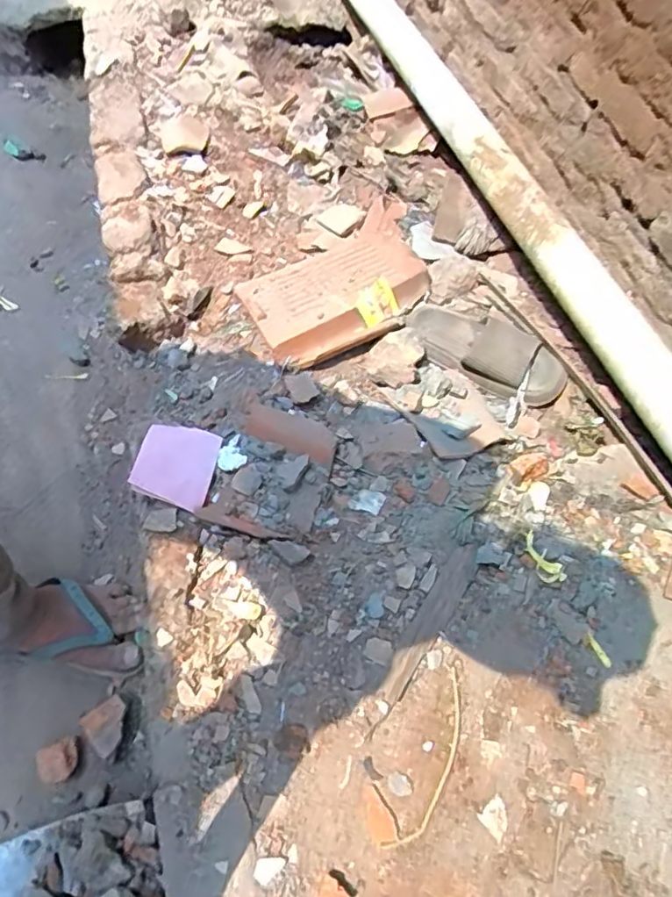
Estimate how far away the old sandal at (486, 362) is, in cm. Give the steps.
Endpoints: (413, 311), (563, 391)
Actual size ≈ 26.3 cm
Size in pixels = √((563 - 413)² + (391 - 311)²) = 170 px
Focal length ≈ 600 px
Depth = focal length × actual size / size in pixels = 600 × 26.3 / 170 = 92.8 cm
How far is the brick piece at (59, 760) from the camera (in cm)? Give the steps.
Endpoints: (57, 740), (57, 784)
Actual size ≈ 5.2 cm
Size in pixels = 784 - 740 = 44 px
Depth = focal length × actual size / size in pixels = 600 × 5.2 / 44 = 70.9 cm
